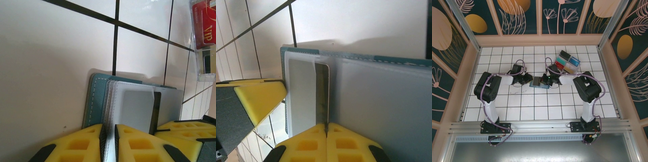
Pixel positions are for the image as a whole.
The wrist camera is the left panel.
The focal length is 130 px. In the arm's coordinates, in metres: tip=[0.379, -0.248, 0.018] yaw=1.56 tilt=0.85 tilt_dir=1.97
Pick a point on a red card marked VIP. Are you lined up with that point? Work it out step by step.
Red card marked VIP: at (204, 23)
Spot straight below the gripper: (109, 130)
Error right in the image: about 0.215 m
Error up in the image: about 0.110 m
Image right, in the arm's axes = (cos(yaw), sin(yaw)) = (cos(1.56), sin(1.56)) = (0.011, 1.000)
Image up, in the arm's axes = (-sin(yaw), cos(yaw)) = (-1.000, 0.011)
Move = error right * image right + error up * image up = 0.215 * (0.011, 1.000) + 0.110 * (-1.000, 0.011) = (-0.108, 0.216) m
New position = tip + move = (0.379, -0.248) + (-0.108, 0.216) = (0.271, -0.032) m
Length of the move = sqrt((-0.108)^2 + 0.216^2) = 0.241 m
Lined up (within 0.02 m)? 0.241 >= 0.02, so no
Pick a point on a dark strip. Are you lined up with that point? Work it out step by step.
Dark strip: at (155, 111)
Spot straight below the gripper: (109, 130)
Error right in the image: about 0.062 m
Error up in the image: about -0.001 m
Image right, in the arm's axes = (cos(yaw), sin(yaw)) = (cos(1.56), sin(1.56)) = (0.011, 1.000)
Image up, in the arm's axes = (-sin(yaw), cos(yaw)) = (-1.000, 0.011)
Move = error right * image right + error up * image up = 0.062 * (0.011, 1.000) + (-0.001) * (-1.000, 0.011) = (0.002, 0.062) m
New position = tip + move = (0.379, -0.248) + (0.002, 0.062) = (0.381, -0.186) m
Length of the move = sqrt(0.002^2 + 0.062^2) = 0.062 m
Lined up (within 0.02 m)? 0.062 >= 0.02, so no
